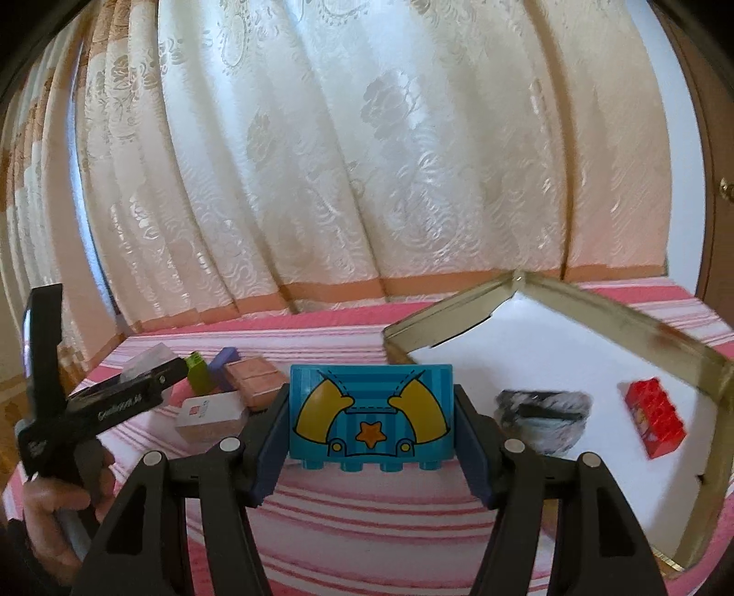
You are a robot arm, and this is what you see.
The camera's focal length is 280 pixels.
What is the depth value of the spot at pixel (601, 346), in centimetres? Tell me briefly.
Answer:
Around 21.0cm.
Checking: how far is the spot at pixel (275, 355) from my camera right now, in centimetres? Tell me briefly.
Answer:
Approximately 33.5cm.
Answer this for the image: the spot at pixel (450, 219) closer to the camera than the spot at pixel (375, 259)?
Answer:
Yes
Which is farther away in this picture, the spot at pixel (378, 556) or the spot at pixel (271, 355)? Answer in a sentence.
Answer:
The spot at pixel (271, 355) sits farther back.
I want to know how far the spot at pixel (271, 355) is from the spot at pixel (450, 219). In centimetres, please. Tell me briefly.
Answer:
Roughly 27.9cm in a straight line.
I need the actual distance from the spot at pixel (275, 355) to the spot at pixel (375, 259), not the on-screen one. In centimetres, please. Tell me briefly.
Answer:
Around 18.2cm.
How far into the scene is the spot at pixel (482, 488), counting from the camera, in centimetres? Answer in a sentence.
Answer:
The depth is 6.5cm.
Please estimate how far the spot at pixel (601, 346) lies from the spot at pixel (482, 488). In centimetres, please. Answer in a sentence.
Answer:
That's roughly 24.6cm.
